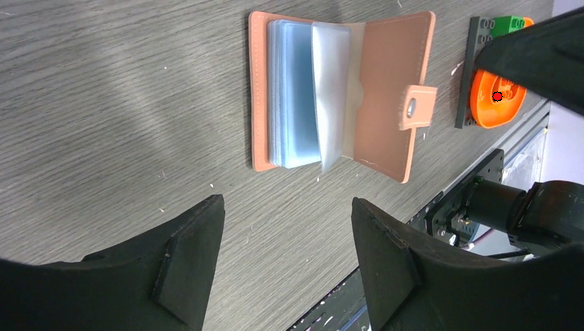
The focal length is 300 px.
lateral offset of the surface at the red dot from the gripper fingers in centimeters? 25.4 centimeters right
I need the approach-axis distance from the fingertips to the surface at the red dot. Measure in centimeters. 21.3 centimeters
